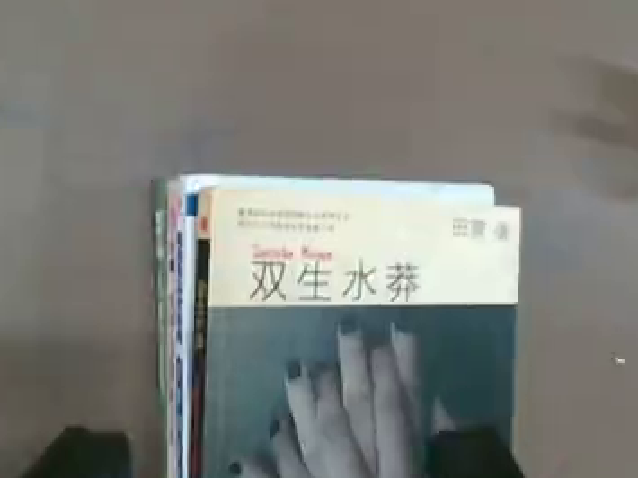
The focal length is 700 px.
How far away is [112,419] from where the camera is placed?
0.329 m

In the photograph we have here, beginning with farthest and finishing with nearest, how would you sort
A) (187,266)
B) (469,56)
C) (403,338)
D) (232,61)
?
(469,56) > (232,61) > (403,338) > (187,266)

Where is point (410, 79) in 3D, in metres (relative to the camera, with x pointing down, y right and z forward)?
(-0.093, 0.054, 0.404)

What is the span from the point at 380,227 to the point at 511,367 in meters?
0.108

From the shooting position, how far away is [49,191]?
317 mm

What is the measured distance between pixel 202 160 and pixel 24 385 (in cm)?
13.3

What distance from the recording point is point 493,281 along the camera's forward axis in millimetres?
359

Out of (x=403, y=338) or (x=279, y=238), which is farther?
(x=403, y=338)

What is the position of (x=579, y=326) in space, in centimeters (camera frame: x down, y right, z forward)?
(5.8, 17.4, 46.3)

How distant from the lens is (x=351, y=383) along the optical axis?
32.0 centimetres

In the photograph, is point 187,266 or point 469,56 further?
point 469,56

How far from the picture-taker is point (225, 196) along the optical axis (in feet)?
0.988

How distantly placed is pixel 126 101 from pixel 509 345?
23.0 centimetres

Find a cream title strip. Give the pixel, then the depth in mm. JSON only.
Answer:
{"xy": [362, 272], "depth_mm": 326}

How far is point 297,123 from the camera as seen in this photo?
37.1 centimetres

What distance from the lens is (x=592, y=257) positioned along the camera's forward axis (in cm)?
46.8

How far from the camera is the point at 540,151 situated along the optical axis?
448 millimetres

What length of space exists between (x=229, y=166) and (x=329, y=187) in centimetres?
6.0
